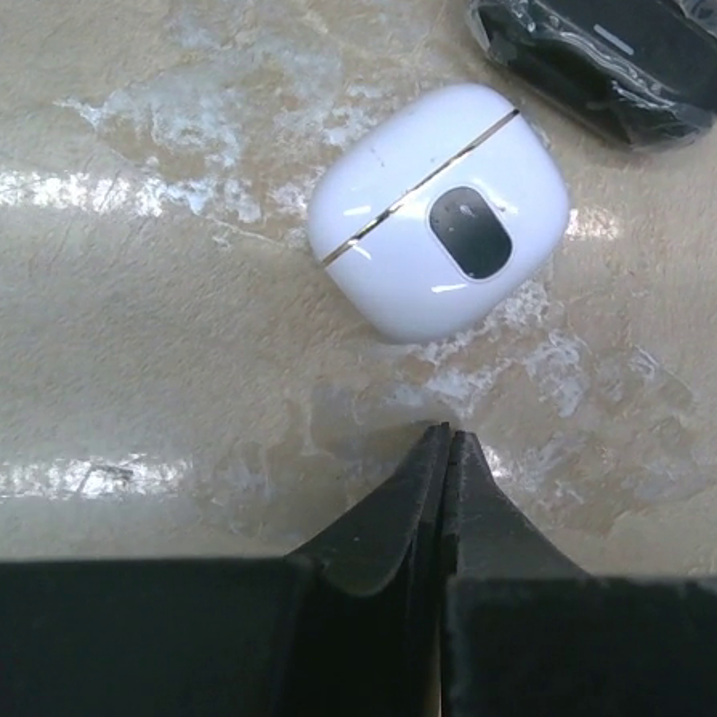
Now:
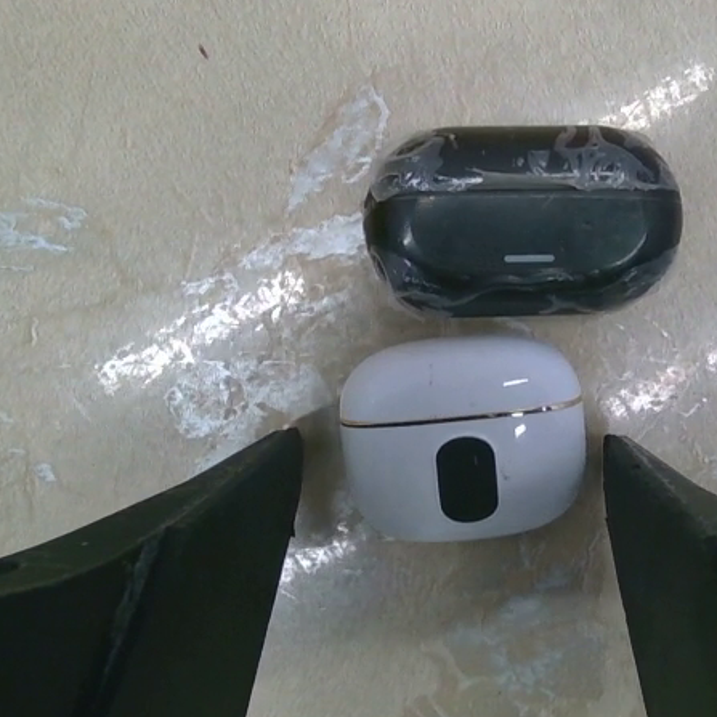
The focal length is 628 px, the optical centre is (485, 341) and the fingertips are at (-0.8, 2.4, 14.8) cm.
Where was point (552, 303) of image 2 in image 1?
[604, 98]
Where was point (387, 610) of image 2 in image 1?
[272, 333]
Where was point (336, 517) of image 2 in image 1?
[274, 208]
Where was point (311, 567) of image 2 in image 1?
[220, 245]
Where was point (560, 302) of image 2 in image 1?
[612, 100]
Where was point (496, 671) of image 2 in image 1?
[346, 453]
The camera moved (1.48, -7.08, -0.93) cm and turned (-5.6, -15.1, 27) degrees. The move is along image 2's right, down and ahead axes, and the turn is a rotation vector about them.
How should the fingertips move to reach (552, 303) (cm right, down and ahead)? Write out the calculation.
Same point in image 1: (604, 98)
Lens distortion: small
Corrected for the turn = (604, 98) rotated by (5.6, 15.1, -27) degrees = (634, -64)
Disparity in y = -64 - 303 = -367 px
Pixels from centre = -64 - 341 = -405 px
Depth = (focal length · move down - pixels from centre · move ahead) / disparity = (628 · (-7.08) - (-405) · (-0.93)) / (-367) = (-4446.24 - 376.65) / (-367) = -4822.89 / (-367) = 13.1 cm
Right of the camera = (x - centre x) · depth / focal length = (552 - 485) · 13.1 / 628 = 1.4 cm
Down from the camera = (y - centre y) · depth / focal length = (303 - 341) · 13.1 / 628 = -0.8 cm
Offset = (right, down, depth) - fingertips = (1.4, -0.8, 13.1) - (-0.8, 2.4, 14.8) = (2.2, -3.2, -1.7) cm
Is that point where the fingertips would close? no
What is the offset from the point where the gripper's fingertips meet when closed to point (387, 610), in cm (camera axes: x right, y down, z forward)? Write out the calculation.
Same point in image 1: (272, 333)
Lens distortion: small
Corrected for the turn = (272, 333) rotated by (5.6, 15.1, -27) degrees = (444, 331)
Disparity in y = 331 - 610 = -279 px
Pixels from centre = 331 - 341 = -10 px
Depth = (focal length · move down - pixels from centre · move ahead) / disparity = (628 · (-7.08) - (-10) · (-0.93)) / (-279) = (-4446.24 - 9.3) / (-279) = -4455.54 / (-279) = 16.0 cm
Right of the camera = (x - centre x) · depth / focal length = (387 - 485) · 16.0 / 628 = -2.5 cm
Down from the camera = (y - centre y) · depth / focal length = (610 - 341) · 16.0 / 628 = 6.9 cm
Offset = (right, down, depth) - fingertips = (-2.5, 6.9, 16.0) - (-0.8, 2.4, 14.8) = (-1.7, 4.5, 1.2) cm
Is that point where the fingertips would close? no
